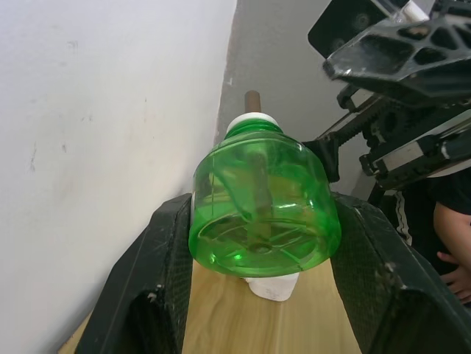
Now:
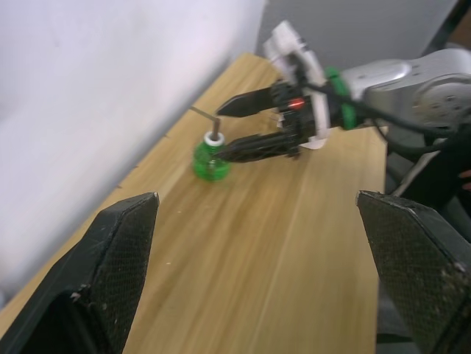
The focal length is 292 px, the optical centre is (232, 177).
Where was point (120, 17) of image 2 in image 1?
[41, 192]
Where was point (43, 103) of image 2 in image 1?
out of view
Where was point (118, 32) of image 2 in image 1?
[37, 208]
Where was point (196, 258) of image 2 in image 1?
out of view
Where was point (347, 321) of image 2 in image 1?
out of view
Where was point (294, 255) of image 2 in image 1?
out of view
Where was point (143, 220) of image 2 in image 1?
on the gripper
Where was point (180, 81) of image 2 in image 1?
[123, 232]
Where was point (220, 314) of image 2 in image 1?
out of view
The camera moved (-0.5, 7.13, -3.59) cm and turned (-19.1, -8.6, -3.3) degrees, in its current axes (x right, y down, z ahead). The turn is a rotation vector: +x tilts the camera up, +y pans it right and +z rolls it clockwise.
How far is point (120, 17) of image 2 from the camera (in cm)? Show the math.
Match in image 1: (41, 192)
Lens distortion: small
Corrected for the turn = (41, 192) rotated by (19.1, 8.6, 3.3) degrees = (94, 86)
Parallax in y = 86 - 17 = 69 px
Pixels from centre = 86 - 177 = -91 px
Depth = (focal length * move down - pixels from centre * move ahead) / parallax = (292 * 7.13 - (-91) * (-3.59)) / 69 = (2081.96 - 326.69) / 69 = 1755.27 / 69 = 25.4 cm
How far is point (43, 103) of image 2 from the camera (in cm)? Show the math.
Match in image 1: out of view, so can't triangulate
Estimated depth ≈ 20.8 cm
